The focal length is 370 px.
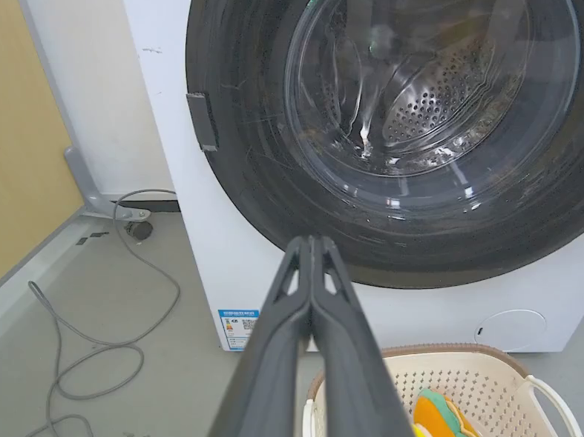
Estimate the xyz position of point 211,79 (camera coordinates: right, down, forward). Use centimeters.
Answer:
(-8.1, -14.0, 37.5)

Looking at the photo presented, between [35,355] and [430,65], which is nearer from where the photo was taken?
[430,65]

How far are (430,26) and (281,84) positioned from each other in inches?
6.74

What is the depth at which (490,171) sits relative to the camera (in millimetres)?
440

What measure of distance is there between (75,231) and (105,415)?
0.635m

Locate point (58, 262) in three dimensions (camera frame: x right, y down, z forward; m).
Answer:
(-0.639, 0.122, 1.029)

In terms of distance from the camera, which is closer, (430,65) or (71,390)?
(430,65)

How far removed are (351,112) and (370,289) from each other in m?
0.264

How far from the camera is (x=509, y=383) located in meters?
0.461

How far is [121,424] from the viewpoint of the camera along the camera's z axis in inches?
24.21

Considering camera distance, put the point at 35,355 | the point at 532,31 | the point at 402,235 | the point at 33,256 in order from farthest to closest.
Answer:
the point at 33,256, the point at 35,355, the point at 402,235, the point at 532,31

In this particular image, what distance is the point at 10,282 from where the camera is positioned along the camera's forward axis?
0.886 meters

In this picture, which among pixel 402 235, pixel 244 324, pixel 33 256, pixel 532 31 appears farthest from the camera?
pixel 33 256

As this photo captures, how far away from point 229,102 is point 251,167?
75 mm

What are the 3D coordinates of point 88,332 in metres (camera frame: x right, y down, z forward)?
(-0.434, 0.246, 0.796)

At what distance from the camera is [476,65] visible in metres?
0.397

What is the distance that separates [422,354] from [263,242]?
277mm

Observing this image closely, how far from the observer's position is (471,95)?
417 mm

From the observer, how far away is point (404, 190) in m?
0.484

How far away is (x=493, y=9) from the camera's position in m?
0.356

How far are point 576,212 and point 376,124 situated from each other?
255 millimetres

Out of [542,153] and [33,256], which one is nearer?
[542,153]

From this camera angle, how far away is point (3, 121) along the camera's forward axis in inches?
33.12
